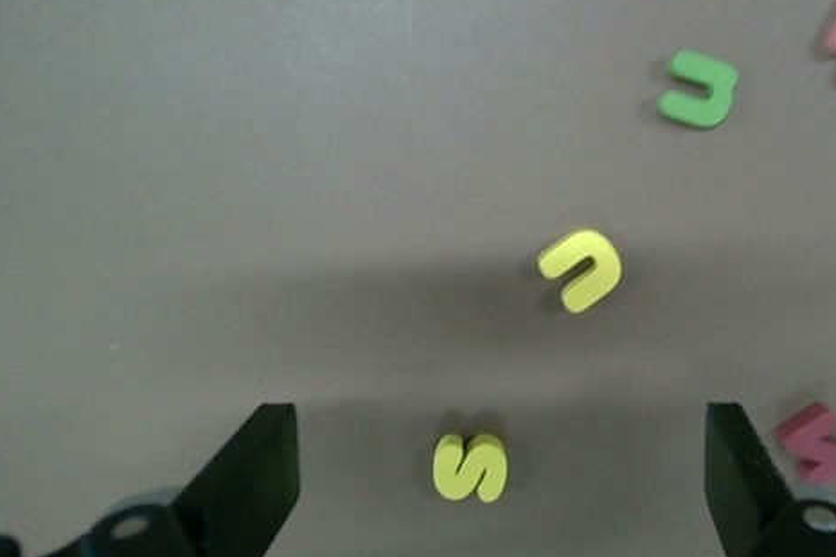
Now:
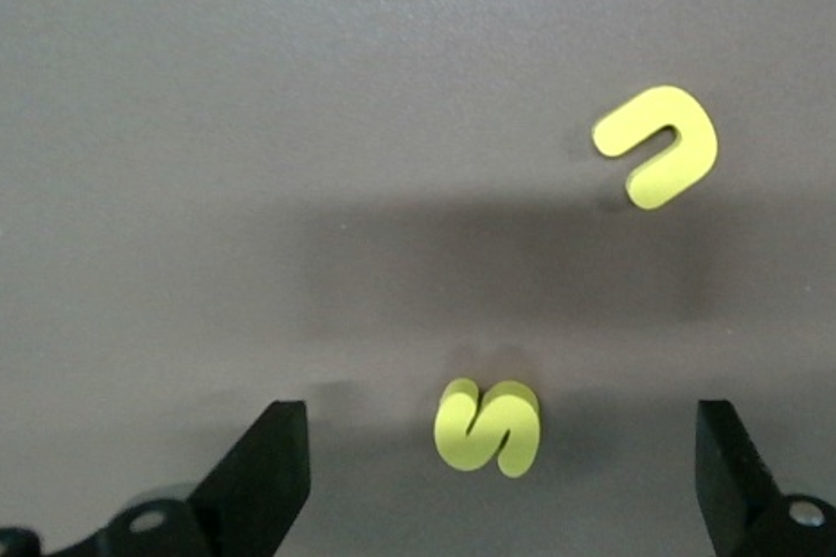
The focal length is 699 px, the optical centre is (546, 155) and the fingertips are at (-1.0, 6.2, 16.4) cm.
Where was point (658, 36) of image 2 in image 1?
[579, 193]
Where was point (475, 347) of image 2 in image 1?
[460, 411]
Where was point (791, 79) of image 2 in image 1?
[668, 223]
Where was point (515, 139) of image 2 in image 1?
[485, 265]
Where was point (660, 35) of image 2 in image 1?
[581, 192]
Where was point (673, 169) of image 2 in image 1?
[592, 286]
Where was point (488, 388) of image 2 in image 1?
[470, 439]
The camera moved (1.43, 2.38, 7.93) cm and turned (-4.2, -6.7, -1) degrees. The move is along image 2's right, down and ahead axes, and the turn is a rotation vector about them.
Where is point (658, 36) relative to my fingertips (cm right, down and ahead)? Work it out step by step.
Match in image 1: (579, 193)
Lens distortion: small
With the camera's turn undone = (579, 193) rotated by (4.2, 6.7, 1) degrees = (661, 143)
Shift in y = 143 - 36 = 107 px
Pixels from centre = 143 - 155 = -12 px
Depth = (focal length × move down - pixels from centre × move ahead) / shift = (699 × 2.38 - (-12) × 7.93) / 107 = (1663.62 - (-95.16)) / 107 = 1758.78 / 107 = 16.4 cm
Right of the camera = (x - centre x) × depth / focal length = (658 - 546) × 16.4 / 699 = 2.6 cm
Down from the camera = (y - centre y) × depth / focal length = (36 - 155) × 16.4 / 699 = -2.8 cm
From the fingertips = (right, down, depth) - fingertips = (2.6, -2.8, 16.4) - (-1.0, 6.2, 16.4) = (3.6, -9.0, 0.0) cm
Between the fingers? no
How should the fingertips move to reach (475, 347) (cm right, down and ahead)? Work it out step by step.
Match in image 1: (460, 411)
Lens distortion: small
With the camera's turn undone = (460, 411) rotated by (4.2, 6.7, 1) degrees = (539, 352)
Shift in x = 539 - 475 = 64 px
Pixels from centre = 539 - 546 = -7 px
Depth = (focal length × move right - pixels from centre × move ahead) / shift = (699 × 1.43 - (-7) × 7.93) / 64 = (999.57 - (-55.51)) / 64 = 1055.08 / 64 = 16.5 cm
Right of the camera = (x - centre x) × depth / focal length = (475 - 546) × 16.5 / 699 = -1.7 cm
Down from the camera = (y - centre y) × depth / focal length = (347 - 155) × 16.5 / 699 = 4.5 cm
From the fingertips = (right, down, depth) - fingertips = (-1.7, 4.5, 16.5) - (-1.0, 6.2, 16.4) = (-0.7, -1.7, 0.1) cm
Between the fingers? maybe
